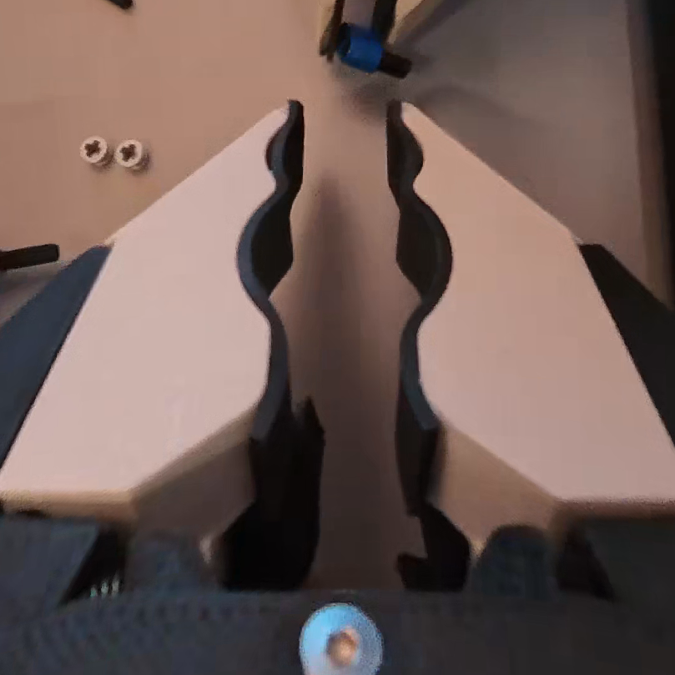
Prompt: Given the surface at (538, 414) and the surface at (382, 530), return the one closer to the camera.
Response: surface at (538, 414)

Prompt: Find the depth of the surface at (17, 415). Measure in centimetres.
Response: 7.5

Prompt: How far does the camera sit from the surface at (308, 121) in centimetres?
Response: 16.7

Prompt: What distance separates the surface at (573, 128) from the camera in centimetres?
Response: 15.8

Prompt: Which of the surface at (81, 465) and the surface at (58, 33) is the camera farther from?
Response: surface at (58, 33)

Prompt: Say how far the surface at (538, 414) is from the surface at (573, 128). Measure in centimetres.
Response: 11.0

